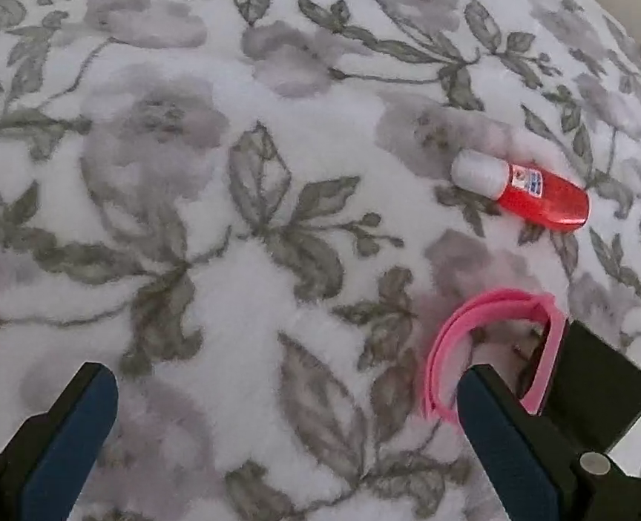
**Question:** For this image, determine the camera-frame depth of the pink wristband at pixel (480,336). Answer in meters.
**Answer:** ~0.183 meters

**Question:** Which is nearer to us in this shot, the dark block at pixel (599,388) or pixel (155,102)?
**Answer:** the dark block at pixel (599,388)

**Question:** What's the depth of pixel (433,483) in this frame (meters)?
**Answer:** ~0.160 meters

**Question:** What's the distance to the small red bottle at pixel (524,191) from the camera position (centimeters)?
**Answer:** ~19.2 centimeters

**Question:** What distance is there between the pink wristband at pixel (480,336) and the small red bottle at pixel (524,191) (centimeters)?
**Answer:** ~6.8 centimeters

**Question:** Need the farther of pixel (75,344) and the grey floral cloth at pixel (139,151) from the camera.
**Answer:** the grey floral cloth at pixel (139,151)

